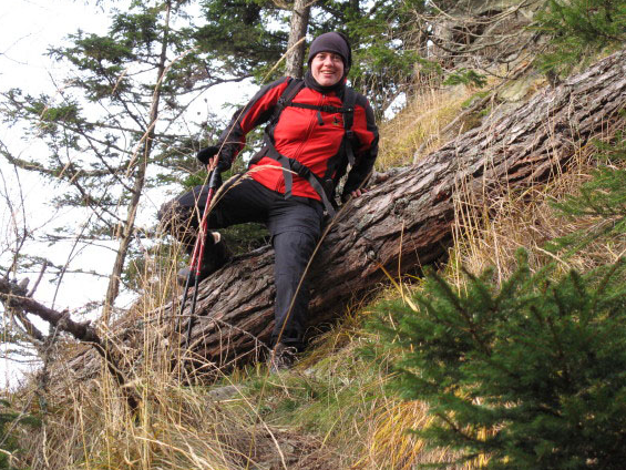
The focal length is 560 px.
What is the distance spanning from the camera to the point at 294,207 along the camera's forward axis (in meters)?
4.16

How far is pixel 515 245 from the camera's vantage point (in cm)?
377

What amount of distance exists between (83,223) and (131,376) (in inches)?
29.3

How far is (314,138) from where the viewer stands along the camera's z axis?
4260 millimetres

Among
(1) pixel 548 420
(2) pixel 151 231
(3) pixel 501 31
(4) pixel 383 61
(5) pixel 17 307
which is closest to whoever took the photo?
(1) pixel 548 420

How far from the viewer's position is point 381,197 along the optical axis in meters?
4.47

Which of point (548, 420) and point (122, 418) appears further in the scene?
point (122, 418)

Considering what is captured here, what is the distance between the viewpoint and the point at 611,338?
146 cm

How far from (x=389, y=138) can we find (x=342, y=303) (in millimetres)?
4828

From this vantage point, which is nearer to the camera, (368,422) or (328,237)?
(368,422)

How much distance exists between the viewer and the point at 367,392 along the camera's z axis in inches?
119

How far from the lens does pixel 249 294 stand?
4.13 m

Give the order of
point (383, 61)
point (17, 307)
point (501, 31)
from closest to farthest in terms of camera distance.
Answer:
point (17, 307), point (383, 61), point (501, 31)

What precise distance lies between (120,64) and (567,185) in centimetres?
828

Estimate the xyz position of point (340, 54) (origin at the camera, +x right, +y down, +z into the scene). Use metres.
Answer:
(0.21, -1.38, 4.31)

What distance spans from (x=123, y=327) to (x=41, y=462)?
0.68m

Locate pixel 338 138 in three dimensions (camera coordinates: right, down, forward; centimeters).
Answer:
(20, -75, 432)

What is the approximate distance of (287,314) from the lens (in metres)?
3.74

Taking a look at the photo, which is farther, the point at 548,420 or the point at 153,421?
the point at 153,421

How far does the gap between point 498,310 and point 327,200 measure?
2.70 meters

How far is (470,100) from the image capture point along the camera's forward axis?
6.97 m

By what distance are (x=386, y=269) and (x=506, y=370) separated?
117 inches

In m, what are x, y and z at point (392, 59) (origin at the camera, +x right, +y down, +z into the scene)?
(0.98, -2.16, 6.89)
